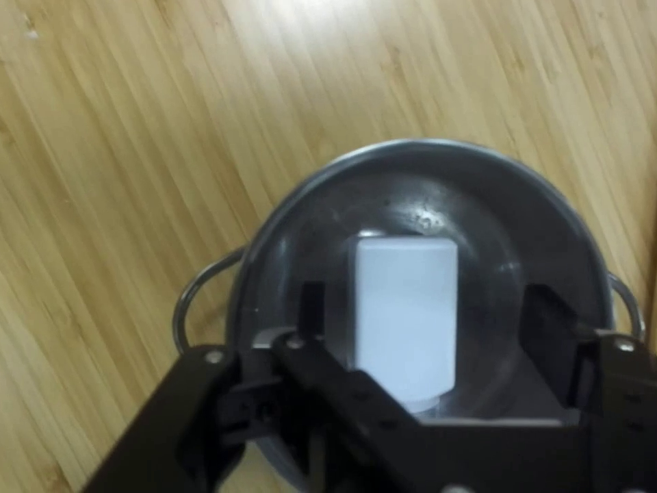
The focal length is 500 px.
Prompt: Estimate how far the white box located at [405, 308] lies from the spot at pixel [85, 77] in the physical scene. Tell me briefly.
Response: Estimated: 15cm.

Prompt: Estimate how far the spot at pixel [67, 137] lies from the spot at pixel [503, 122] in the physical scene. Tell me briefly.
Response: Estimated: 17cm.

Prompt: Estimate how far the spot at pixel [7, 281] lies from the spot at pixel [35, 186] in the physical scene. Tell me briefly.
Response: Estimated: 4cm.

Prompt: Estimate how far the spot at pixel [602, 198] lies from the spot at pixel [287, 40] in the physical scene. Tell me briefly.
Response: Estimated: 14cm.

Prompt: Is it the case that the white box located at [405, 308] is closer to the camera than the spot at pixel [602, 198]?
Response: Yes

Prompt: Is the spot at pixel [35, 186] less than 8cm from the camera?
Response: No

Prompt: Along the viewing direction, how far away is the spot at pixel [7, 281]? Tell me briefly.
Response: Around 20cm.

